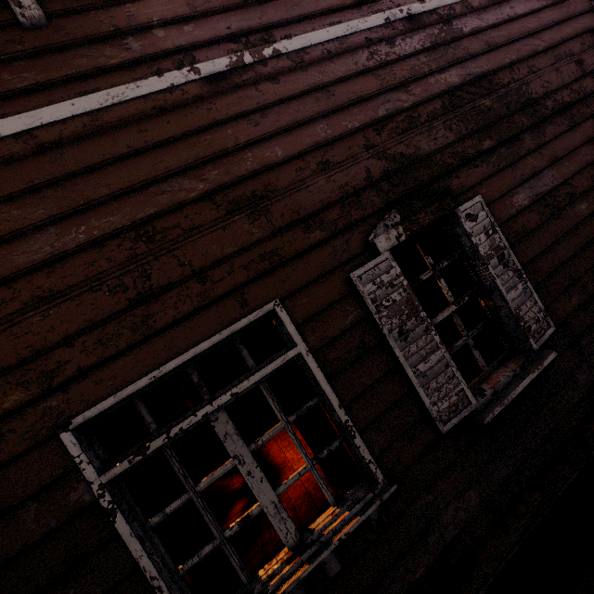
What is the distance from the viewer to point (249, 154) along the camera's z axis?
6.97ft

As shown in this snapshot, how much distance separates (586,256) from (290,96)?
3.19 meters

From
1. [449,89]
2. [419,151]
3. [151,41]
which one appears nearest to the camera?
[151,41]

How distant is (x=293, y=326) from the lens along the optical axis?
2.01 meters

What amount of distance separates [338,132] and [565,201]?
2453 mm

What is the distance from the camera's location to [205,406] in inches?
70.4

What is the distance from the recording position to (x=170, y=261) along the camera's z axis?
73.7 inches

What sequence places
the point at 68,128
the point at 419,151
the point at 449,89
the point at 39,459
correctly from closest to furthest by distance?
the point at 39,459 < the point at 68,128 < the point at 419,151 < the point at 449,89

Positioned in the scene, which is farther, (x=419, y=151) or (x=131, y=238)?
(x=419, y=151)

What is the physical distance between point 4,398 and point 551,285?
4144 millimetres

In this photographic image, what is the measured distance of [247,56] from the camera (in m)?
2.21

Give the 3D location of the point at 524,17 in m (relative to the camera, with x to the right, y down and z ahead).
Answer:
(2.45, -3.01, 3.19)

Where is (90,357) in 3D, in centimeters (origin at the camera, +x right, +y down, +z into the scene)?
(-118, 35, 169)

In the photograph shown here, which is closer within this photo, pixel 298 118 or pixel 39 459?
pixel 39 459

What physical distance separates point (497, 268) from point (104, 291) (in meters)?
2.95

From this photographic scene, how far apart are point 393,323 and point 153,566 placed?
80.6 inches

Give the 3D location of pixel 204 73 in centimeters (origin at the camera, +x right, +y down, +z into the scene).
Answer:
(-65, -158, 210)

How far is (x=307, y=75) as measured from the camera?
2.34m

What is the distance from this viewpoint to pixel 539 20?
3.23m

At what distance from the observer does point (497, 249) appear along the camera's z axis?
2.56 m

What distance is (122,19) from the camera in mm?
2000

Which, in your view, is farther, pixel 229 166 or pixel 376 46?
pixel 376 46

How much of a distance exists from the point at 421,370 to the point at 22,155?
2.93 m
